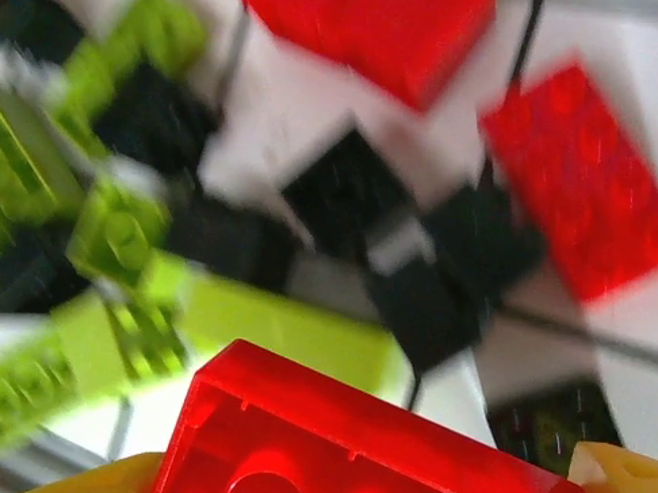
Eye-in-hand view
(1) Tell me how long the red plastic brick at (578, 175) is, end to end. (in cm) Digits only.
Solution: 5.8
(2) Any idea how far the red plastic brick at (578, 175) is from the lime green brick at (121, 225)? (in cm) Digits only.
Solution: 14.3
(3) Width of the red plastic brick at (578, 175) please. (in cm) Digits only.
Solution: 3.0
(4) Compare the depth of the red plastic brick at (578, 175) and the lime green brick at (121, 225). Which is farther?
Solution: lime green brick
